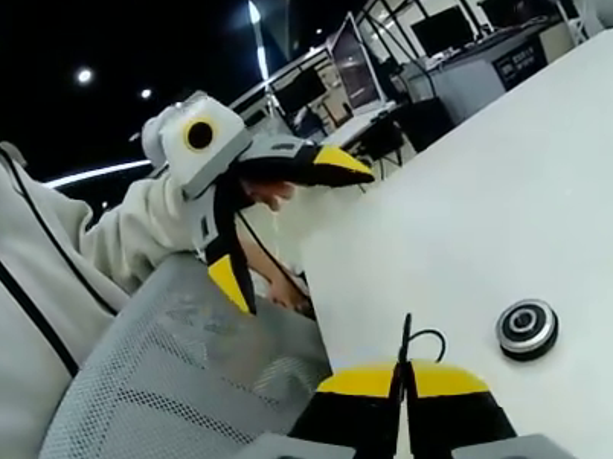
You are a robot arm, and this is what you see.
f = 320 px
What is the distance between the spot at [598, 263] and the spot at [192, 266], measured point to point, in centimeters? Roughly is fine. 40 centimeters
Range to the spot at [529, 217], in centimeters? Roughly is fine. 26 centimeters
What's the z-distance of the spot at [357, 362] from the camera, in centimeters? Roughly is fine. 28 centimeters
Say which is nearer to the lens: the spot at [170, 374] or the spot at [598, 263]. the spot at [598, 263]
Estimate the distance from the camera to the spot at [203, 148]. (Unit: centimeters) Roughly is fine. 26 centimeters
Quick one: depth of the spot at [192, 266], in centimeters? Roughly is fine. 36 centimeters
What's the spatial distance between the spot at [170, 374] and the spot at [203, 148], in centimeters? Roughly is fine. 19 centimeters
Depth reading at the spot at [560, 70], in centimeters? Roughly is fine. 52 centimeters
